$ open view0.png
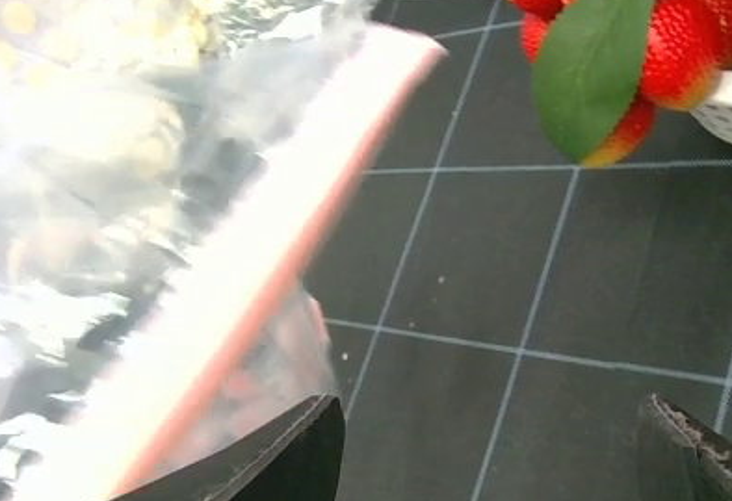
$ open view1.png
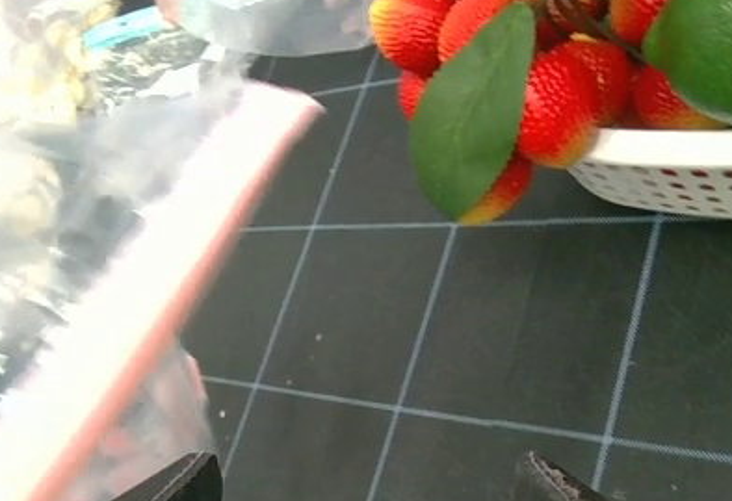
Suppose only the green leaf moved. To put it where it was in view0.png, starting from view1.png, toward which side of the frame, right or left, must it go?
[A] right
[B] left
A
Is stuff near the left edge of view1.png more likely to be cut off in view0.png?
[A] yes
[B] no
B
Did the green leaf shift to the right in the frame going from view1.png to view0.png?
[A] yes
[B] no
A
